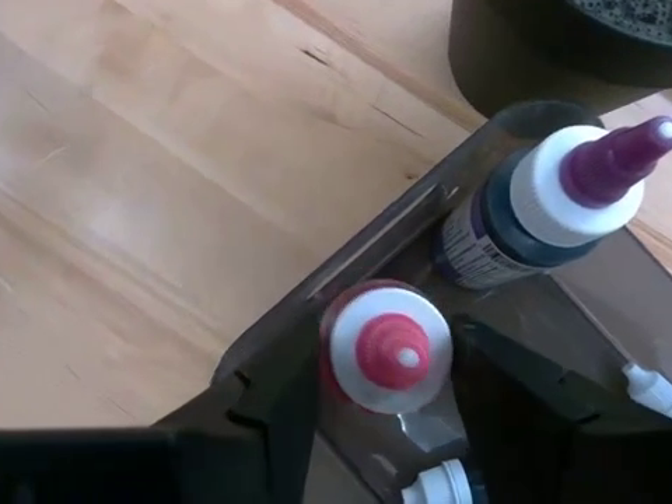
camera range to the point at (129, 147) = 20.8 cm
the point at (486, 331) depth from viewpoint = 9.2 cm
the point at (65, 240) range from camera = 20.1 cm
greater camera distance (the point at (452, 434), the point at (608, 53)) = the point at (452, 434)
estimated 3D distance, the point at (486, 331) to the point at (452, 434) = 11.4 cm
